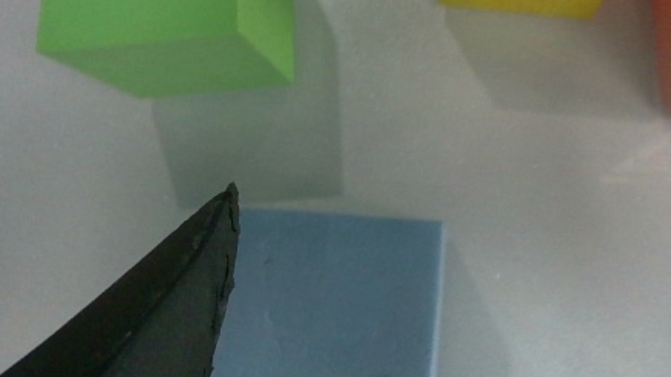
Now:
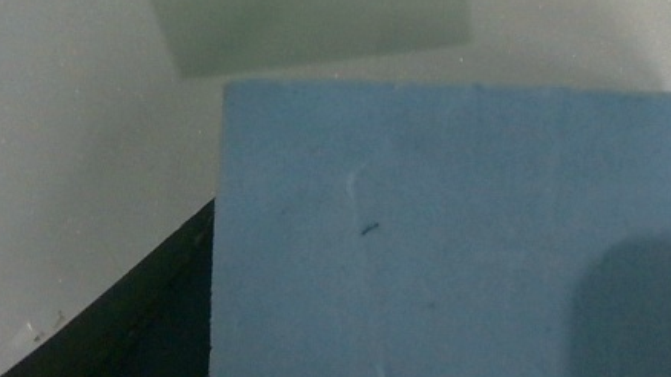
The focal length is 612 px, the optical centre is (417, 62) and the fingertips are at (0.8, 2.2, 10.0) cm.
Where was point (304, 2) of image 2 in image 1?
[252, 168]
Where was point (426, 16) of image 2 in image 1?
[319, 178]
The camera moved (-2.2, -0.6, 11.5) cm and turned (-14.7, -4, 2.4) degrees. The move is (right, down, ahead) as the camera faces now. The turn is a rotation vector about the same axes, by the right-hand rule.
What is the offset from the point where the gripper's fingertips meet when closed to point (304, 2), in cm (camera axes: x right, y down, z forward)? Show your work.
Match in image 1: (252, 168)
Lens distortion: small
Without the rotation = (252, 168) rotated by (14.7, 4, -2.4) degrees = (300, 15)
Disparity in y = 15 - 2 = 13 px
Pixels from centre = 15 - 62 = -47 px
Depth = (focal length · move down - pixels from centre · move ahead) / disparity = (612 · (-0.6) - (-47) · 11.5) / 13 = (-367.2 - (-540.5)) / 13 = 173.3 / 13 = 13.3 cm
Right of the camera = (x - centre x) · depth / focal length = (304 - 417) · 13.3 / 612 = -2.5 cm
Down from the camera = (y - centre y) · depth / focal length = (2 - 62) · 13.3 / 612 = -1.3 cm
From the fingertips = (right, down, depth) - fingertips = (-2.5, -1.3, 13.3) - (0.8, 2.2, 10.0) = (-3.3, -3.5, 3.3) cm
Would closing now pinch that exact spot? no
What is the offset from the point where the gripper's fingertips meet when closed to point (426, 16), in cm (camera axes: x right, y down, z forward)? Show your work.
Match in image 1: (319, 178)
Lens distortion: small
Without the rotation = (319, 178) rotated by (14.7, 4, -2.4) degrees = (365, 22)
Disparity in x = 365 - 426 = -61 px
Pixels from centre = 365 - 417 = -52 px
Depth = (focal length · move right - pixels from centre · move ahead) / disparity = (612 · (-2.2) - (-52) · 11.5) / (-61) = (-1346.4 - (-598)) / (-61) = -748.4 / (-61) = 12.3 cm
Right of the camera = (x - centre x) · depth / focal length = (426 - 417) · 12.3 / 612 = 0.2 cm
Down from the camera = (y - centre y) · depth / focal length = (16 - 62) · 12.3 / 612 = -0.9 cm
From the fingertips = (right, down, depth) - fingertips = (0.2, -0.9, 12.3) - (0.8, 2.2, 10.0) = (-0.6, -3.1, 2.3) cm
Would closing now pinch that exact spot? no
